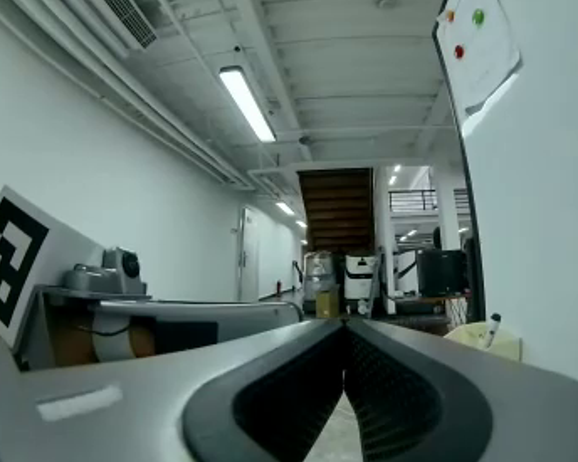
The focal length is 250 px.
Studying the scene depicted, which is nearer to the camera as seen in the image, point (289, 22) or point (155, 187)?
point (289, 22)

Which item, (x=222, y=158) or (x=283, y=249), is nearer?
(x=222, y=158)

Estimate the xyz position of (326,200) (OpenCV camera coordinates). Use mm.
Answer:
(556, -452, 3749)

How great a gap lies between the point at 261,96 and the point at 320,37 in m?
0.805

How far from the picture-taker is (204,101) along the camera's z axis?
219.2cm

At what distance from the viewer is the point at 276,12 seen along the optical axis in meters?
1.265

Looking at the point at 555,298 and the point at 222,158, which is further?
the point at 222,158

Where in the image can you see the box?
[494,340]

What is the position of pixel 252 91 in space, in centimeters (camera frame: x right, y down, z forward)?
(-29.4, -98.6, 169.3)

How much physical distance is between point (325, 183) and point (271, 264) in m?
1.788

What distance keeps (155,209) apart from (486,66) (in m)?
2.772

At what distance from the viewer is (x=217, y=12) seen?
1.280m

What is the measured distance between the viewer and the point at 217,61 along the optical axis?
1699 mm

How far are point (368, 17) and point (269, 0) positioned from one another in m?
0.622

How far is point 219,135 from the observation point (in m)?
2.799

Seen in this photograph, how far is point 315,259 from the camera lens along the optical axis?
3.834 m

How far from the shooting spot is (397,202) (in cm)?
293.4

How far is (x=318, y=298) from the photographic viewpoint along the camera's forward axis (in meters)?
3.347
